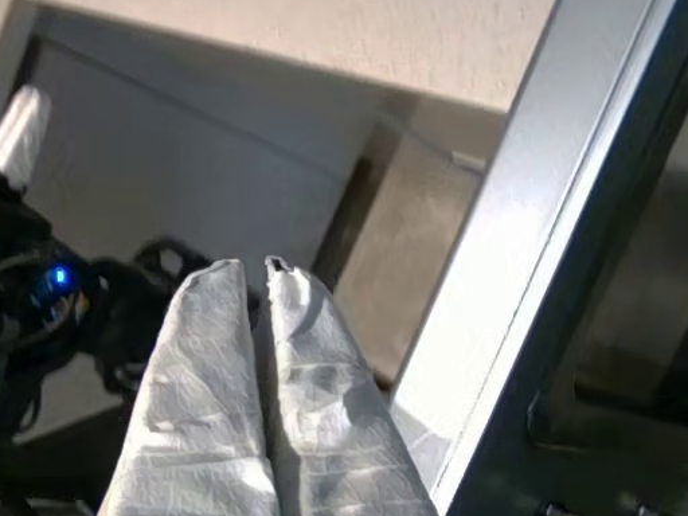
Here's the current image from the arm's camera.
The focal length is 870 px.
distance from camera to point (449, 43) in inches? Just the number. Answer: 24.4
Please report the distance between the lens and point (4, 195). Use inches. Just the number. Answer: 23.7
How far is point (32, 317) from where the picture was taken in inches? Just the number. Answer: 25.2
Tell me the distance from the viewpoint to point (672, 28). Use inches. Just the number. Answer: 15.1
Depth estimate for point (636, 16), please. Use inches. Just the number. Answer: 15.1
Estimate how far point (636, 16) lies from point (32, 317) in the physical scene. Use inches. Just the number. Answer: 18.1
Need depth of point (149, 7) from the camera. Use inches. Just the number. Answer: 31.8
